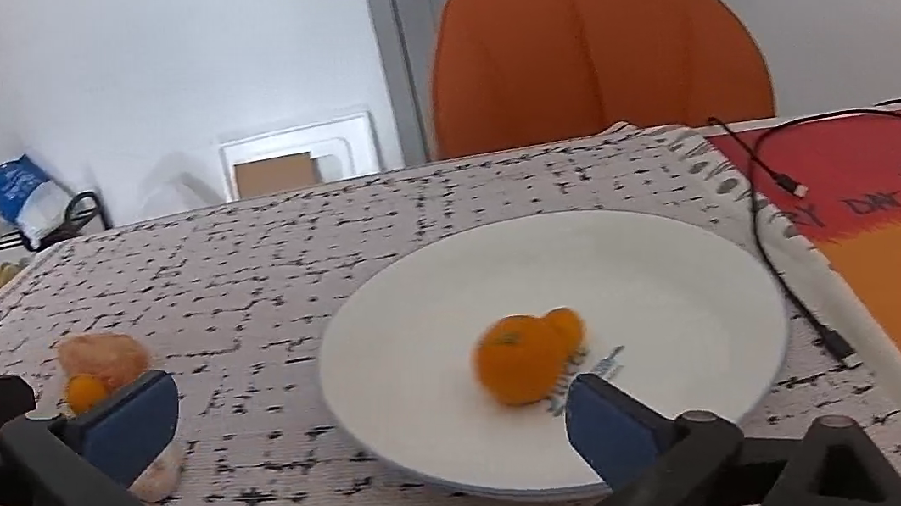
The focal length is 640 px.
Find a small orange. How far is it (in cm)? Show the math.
Pixel: (522, 353)
Edges: (492, 395), (549, 322)
Apparent size = sqrt((549 - 492)**2 + (395 - 322)**2) = 93 px
True size ~ 3.9 cm
Distance = focal length * true size / apparent size = 640 * 3.9 / 93 = 26.8 cm
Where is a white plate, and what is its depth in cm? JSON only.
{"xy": [687, 323], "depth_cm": 26.7}
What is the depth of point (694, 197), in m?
0.405
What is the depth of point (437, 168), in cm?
59.0
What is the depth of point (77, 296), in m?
0.500
